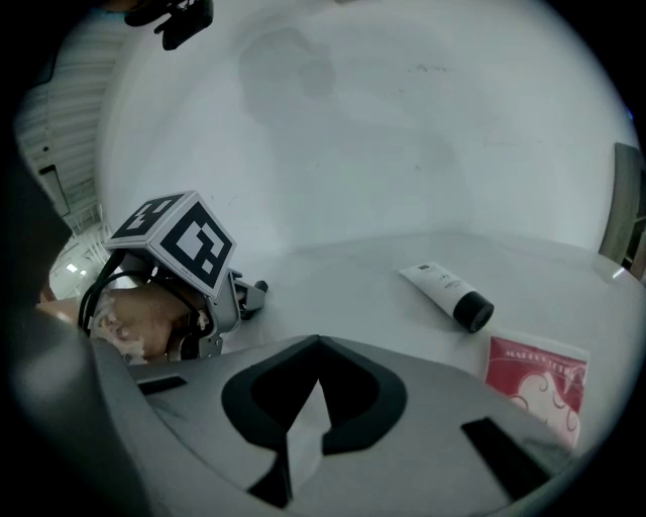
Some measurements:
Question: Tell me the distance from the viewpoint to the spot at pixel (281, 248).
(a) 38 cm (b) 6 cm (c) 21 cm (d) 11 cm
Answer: a

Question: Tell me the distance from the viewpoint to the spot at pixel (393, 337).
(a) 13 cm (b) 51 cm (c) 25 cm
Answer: a

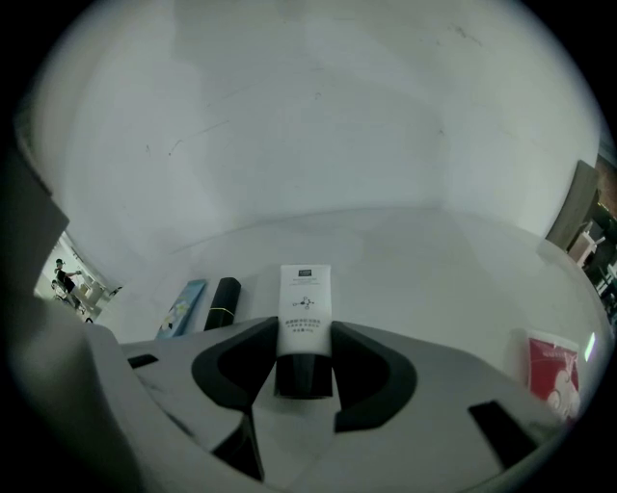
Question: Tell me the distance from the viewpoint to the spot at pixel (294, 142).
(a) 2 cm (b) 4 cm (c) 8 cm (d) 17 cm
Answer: d

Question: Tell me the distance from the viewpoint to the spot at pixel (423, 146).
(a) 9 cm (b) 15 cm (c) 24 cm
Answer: b

